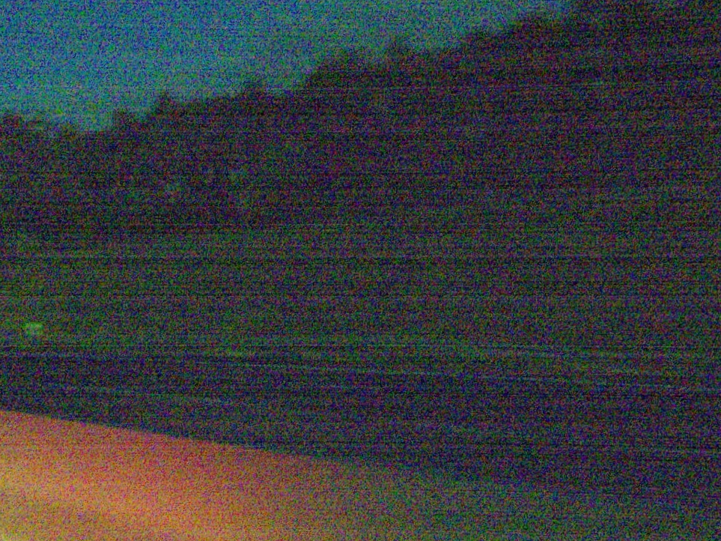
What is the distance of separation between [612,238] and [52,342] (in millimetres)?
26199

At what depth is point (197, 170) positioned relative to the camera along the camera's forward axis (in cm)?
7498

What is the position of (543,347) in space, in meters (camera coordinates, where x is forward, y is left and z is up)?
(24.36, -5.74, -2.40)

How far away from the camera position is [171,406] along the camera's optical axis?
12.8 metres

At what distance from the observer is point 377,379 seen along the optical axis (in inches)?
715

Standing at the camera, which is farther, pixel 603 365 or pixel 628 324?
pixel 628 324

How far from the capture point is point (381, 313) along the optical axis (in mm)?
30548

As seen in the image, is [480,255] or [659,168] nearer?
[480,255]

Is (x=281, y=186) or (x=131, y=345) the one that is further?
(x=281, y=186)

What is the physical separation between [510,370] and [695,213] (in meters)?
12.8

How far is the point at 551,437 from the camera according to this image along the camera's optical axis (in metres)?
9.50

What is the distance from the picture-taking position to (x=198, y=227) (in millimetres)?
59849

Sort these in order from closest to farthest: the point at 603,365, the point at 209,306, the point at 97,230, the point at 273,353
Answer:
the point at 603,365 → the point at 273,353 → the point at 209,306 → the point at 97,230

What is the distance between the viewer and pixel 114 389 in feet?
51.5

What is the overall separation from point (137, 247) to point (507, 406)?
173 ft

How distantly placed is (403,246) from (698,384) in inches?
813

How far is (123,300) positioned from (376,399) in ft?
107

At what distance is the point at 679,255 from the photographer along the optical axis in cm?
2684

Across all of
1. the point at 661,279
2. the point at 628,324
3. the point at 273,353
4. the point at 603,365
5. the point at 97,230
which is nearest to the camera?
the point at 603,365

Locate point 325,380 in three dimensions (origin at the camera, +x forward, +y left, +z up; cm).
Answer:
(1815, 89, -261)

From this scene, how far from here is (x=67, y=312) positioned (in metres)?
45.3

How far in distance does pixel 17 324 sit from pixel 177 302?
13.9m

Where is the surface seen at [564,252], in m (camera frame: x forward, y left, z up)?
(29.71, -7.73, 0.63)
